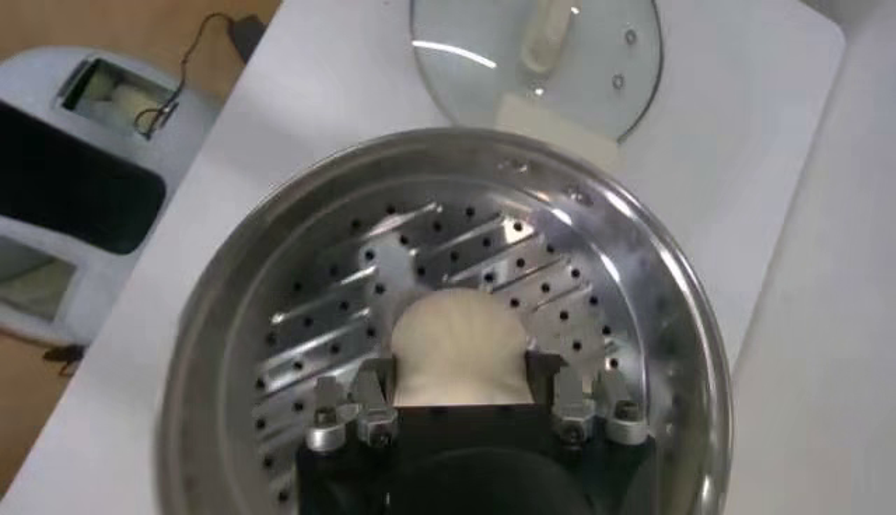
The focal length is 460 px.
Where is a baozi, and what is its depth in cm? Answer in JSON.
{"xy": [461, 339], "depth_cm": 22.4}
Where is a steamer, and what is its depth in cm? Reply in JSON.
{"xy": [671, 328], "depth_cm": 28.0}
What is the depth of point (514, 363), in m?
0.23
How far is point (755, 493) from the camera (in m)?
0.45
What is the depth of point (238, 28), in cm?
123.0
